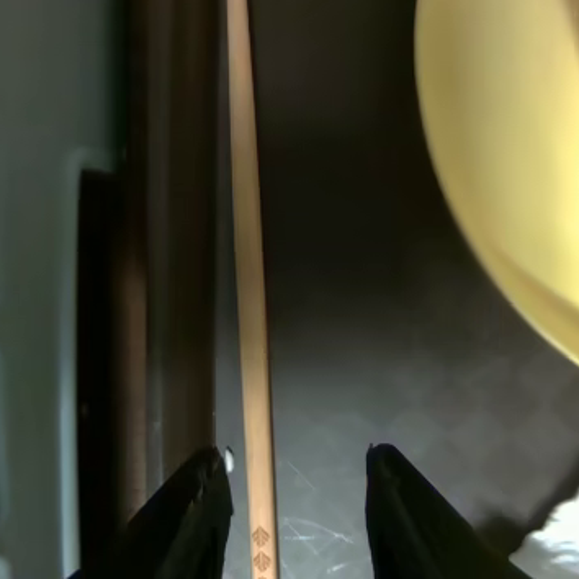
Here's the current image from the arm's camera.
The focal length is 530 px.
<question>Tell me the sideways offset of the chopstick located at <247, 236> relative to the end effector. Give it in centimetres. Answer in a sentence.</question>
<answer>Lining my fingers up with the chopstick located at <247, 236> takes a sideways move of 1.1 centimetres left.</answer>
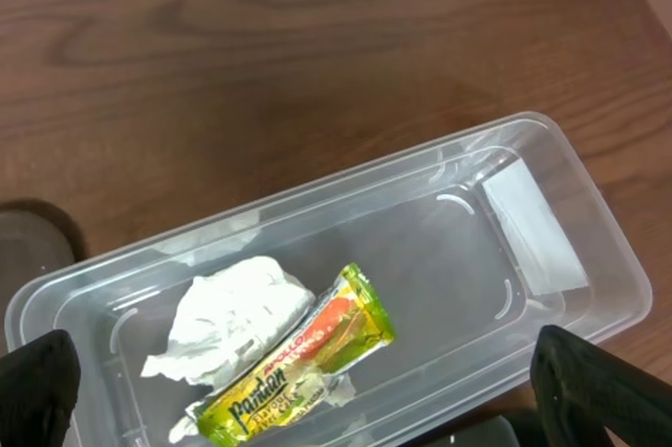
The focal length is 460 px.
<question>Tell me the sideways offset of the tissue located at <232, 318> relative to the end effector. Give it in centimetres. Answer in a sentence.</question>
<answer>Lining my fingers up with the tissue located at <232, 318> takes a sideways move of 4.1 centimetres left.</answer>
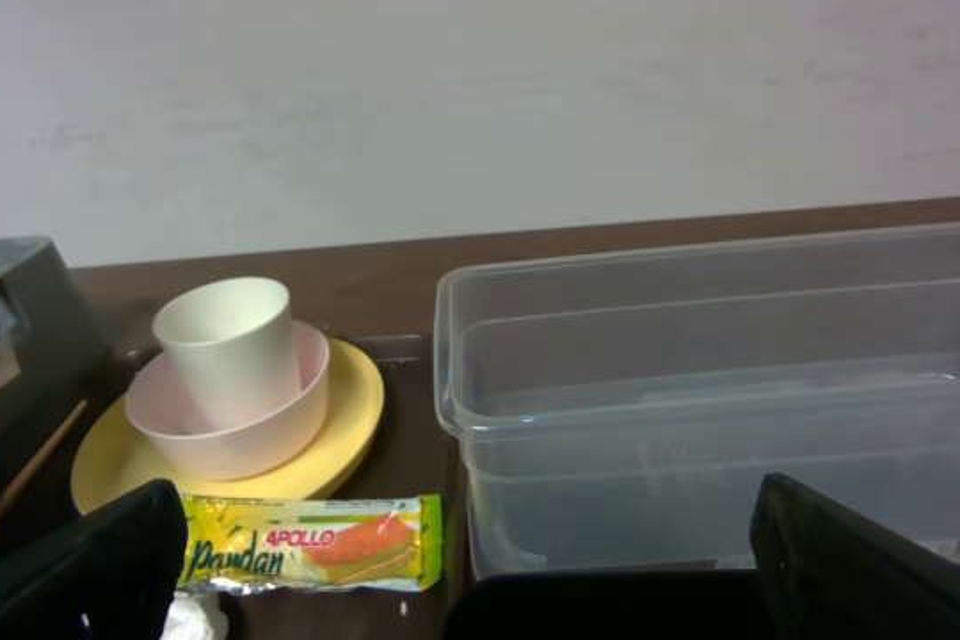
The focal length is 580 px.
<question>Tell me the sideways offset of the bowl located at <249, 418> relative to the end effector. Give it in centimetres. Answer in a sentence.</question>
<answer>Lining my fingers up with the bowl located at <249, 418> takes a sideways move of 11.8 centimetres left.</answer>
